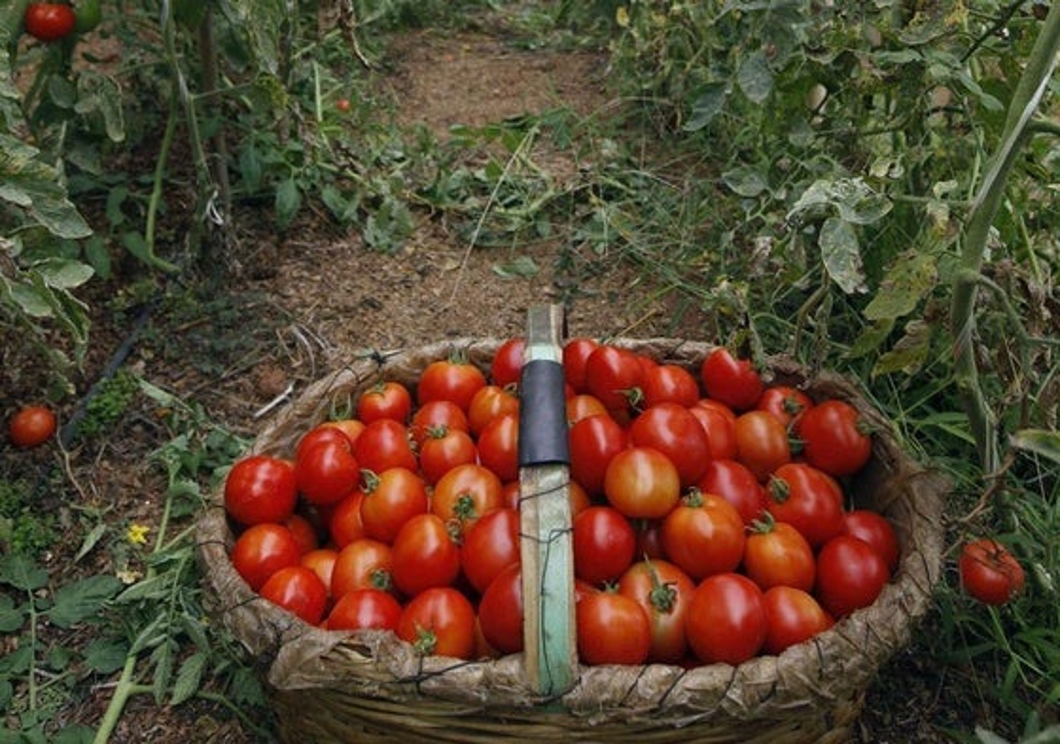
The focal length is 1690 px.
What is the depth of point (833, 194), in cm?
127.5
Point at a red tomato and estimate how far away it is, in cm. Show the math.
Position in the image: (661, 604)
Opposite edges: (648, 561), (676, 661)
Span in pixels = sqrt((676 - 648)^2 + (661 - 561)^2) = 104 px
Real span ≈ 7.9 cm
Distance from the camera = focal length * real span / span in pixels = 1690 * 7.9 / 104 = 128.4 cm
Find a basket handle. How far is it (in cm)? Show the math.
Position in the image: (546, 506)
Opposite edges: (542, 305), (549, 695)
Span in pixels = sqrt((549 - 542)^2 + (695 - 305)^2) = 390 px
Real span ≈ 27.6 cm
Distance from the camera = focal length * real span / span in pixels = 1690 * 27.6 / 390 = 119.6 cm
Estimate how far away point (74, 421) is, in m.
1.730
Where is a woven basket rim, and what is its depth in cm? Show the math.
Position in the image: (595, 686)
Opposite edges: (209, 589), (930, 595)
Span in pixels = sqrt((930 - 209)^2 + (595 - 589)^2) = 721 px
Real span ≈ 51.2 cm
Distance from the camera = focal length * real span / span in pixels = 1690 * 51.2 / 721 = 120.0 cm
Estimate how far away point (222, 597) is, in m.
1.281
